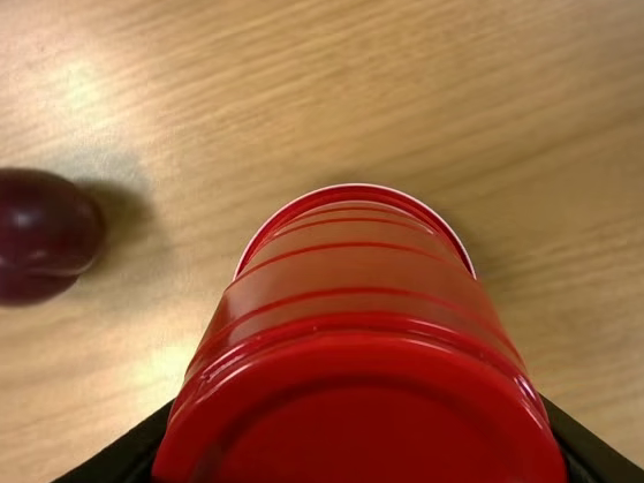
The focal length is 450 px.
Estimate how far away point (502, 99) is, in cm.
18.1
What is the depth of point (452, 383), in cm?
6.1
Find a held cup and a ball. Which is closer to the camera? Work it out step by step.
Held cup: at (358, 387), depth ≈ 6.0 cm
Ball: at (45, 238), depth ≈ 15.5 cm
Depths: 6.0 < 15.5
Answer: held cup
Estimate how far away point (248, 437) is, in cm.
6.2
